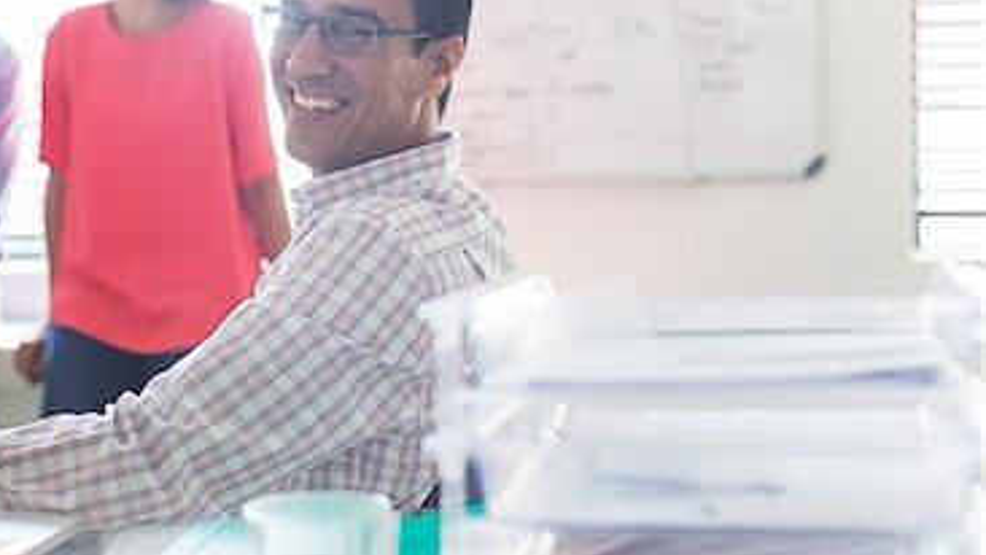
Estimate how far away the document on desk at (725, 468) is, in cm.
91.9
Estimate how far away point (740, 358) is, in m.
0.905
